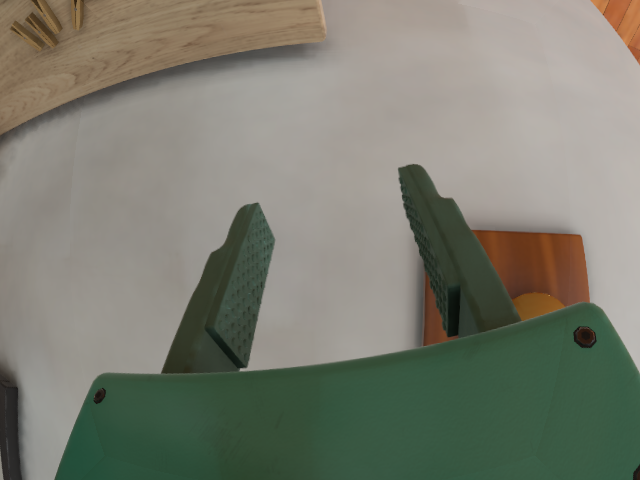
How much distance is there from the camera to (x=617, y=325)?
0.666ft

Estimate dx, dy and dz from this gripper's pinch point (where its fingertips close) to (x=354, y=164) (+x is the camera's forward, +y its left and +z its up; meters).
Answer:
(0.157, -0.028, 0.054)

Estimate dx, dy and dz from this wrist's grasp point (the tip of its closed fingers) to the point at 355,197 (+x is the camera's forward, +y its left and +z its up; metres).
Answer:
(0.145, -0.027, 0.019)

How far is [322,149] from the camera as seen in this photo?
1.028 feet

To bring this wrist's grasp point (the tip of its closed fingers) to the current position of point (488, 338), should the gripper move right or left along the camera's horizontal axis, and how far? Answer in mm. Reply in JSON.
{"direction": "right", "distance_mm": 21}

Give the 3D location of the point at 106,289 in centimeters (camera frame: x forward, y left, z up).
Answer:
(30.2, 24.1, -5.6)

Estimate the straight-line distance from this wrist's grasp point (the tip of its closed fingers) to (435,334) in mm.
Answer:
146

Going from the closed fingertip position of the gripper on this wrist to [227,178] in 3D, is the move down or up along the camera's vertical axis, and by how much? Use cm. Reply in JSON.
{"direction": "up", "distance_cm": 4.5}

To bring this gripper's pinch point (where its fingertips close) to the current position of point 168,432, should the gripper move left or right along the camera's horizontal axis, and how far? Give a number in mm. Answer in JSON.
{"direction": "left", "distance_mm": 32}

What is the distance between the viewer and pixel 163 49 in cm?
34.7

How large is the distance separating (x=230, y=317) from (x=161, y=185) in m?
0.303

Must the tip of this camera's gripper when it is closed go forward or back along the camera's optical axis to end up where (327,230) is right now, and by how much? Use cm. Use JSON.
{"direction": "forward", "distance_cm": 13.8}

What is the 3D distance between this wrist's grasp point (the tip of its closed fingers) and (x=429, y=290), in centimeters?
13.5

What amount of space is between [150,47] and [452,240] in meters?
0.460

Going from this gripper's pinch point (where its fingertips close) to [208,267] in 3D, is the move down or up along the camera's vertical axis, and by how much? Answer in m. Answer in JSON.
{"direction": "down", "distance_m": 0.029}

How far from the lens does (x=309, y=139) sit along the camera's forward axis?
1.051 feet

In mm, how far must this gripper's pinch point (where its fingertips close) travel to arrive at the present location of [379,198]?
150

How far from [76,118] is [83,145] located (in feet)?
0.343

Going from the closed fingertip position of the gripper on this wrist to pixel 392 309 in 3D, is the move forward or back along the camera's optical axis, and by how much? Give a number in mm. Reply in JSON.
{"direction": "forward", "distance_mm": 106}

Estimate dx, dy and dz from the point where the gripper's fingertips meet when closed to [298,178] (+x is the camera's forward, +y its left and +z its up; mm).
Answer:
(161, 27, 40)
